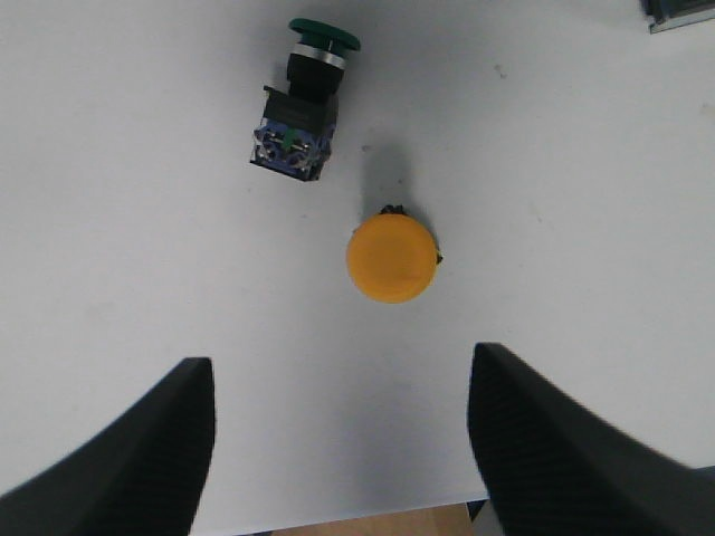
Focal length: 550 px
Q1. Along the viewing direction, how far away is the surface at <169, 69>?
A1. 324 millimeters

Q2. checking depth order, the surface at <305, 322> or the surface at <547, 389> nearer the camera?
A2. the surface at <547, 389>

Q3. Please compare the surface at <134, 453> and the surface at <11, 182> and say which is nearer to the camera.
A3. the surface at <134, 453>

Q4. How far from the camera would you say the surface at <308, 309> is?
A4. 313 millimeters

Q5. In the actual world, the surface at <169, 69> is how far from the surface at <332, 411>?
A5. 220 millimeters

Q6. What is the distance between the camera and the surface at <332, 411>?
A6. 313 millimeters

Q7. Using depth, how far is the surface at <134, 453> from the surface at <305, 322>?
A7. 237 millimeters

